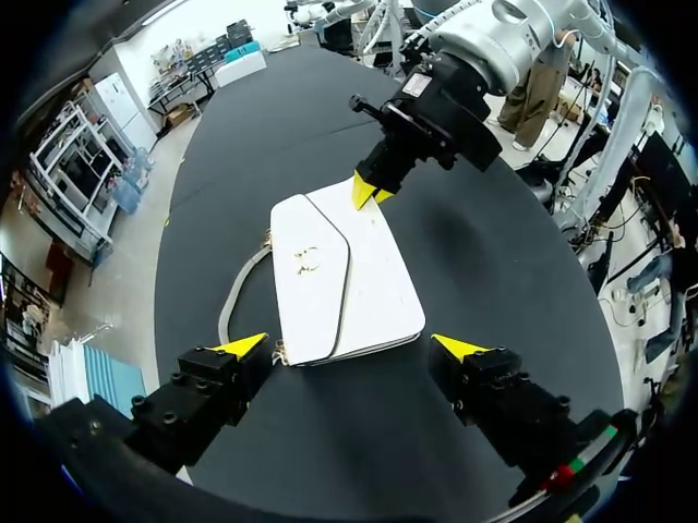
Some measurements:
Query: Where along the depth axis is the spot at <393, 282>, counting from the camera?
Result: 20.7 centimeters
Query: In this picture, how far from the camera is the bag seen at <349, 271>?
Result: 22.1 centimeters
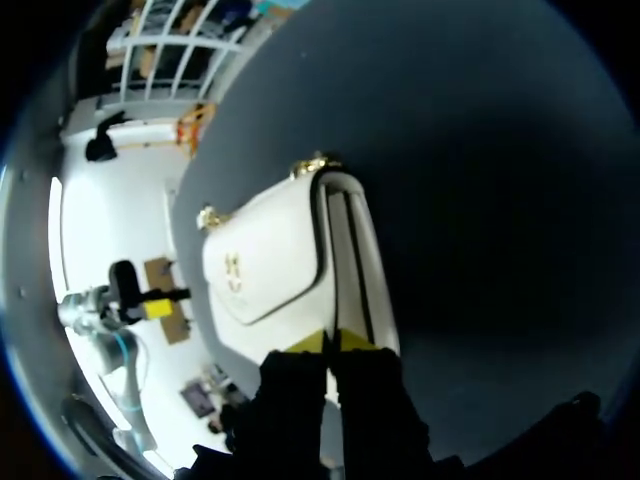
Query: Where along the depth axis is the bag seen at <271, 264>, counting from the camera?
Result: 12.8 centimeters
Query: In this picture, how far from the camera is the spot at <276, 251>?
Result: 12.3 centimeters
